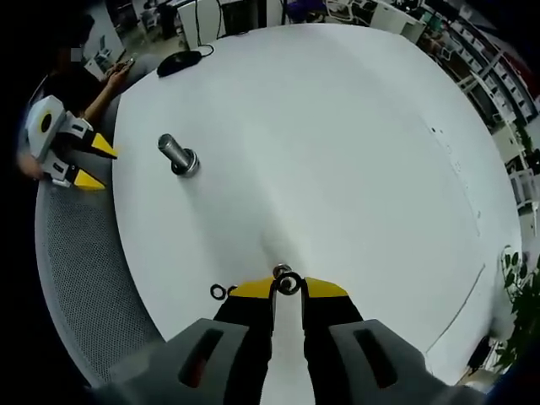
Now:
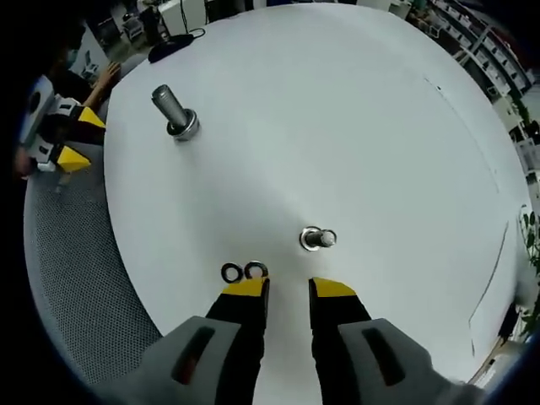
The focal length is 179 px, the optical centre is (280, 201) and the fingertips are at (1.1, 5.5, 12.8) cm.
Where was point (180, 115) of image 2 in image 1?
[183, 158]
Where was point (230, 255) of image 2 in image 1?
[222, 276]
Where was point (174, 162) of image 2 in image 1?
[177, 197]
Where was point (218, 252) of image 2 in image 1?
[214, 273]
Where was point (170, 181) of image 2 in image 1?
[175, 212]
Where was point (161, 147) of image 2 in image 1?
[167, 178]
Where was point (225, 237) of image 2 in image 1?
[223, 261]
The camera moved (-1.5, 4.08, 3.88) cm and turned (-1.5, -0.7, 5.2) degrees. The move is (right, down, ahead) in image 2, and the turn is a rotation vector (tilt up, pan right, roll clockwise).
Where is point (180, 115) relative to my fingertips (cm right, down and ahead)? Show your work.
Same point in image 1: (183, 158)
Lens distortion: too large to triangulate
Estimated depth ≈ 13.9 cm
Right of the camera ≈ -9.7 cm
Down from the camera ≈ -8.4 cm
From the fingertips = (right, down, depth) - fingertips = (-9.7, -8.4, 13.9) - (1.1, 5.5, 12.8) = (-10.8, -13.9, 1.1) cm
Between the fingers? no
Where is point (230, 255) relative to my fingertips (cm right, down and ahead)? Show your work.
Same point in image 1: (222, 276)
Lens distortion: too large to triangulate
Estimated depth ≈ 14.2 cm
Right of the camera ≈ -4.2 cm
Down from the camera ≈ 4.5 cm
From the fingertips = (right, down, depth) - fingertips = (-4.2, 4.5, 14.2) - (1.1, 5.5, 12.8) = (-5.3, -1.0, 1.4) cm
Between the fingers? no
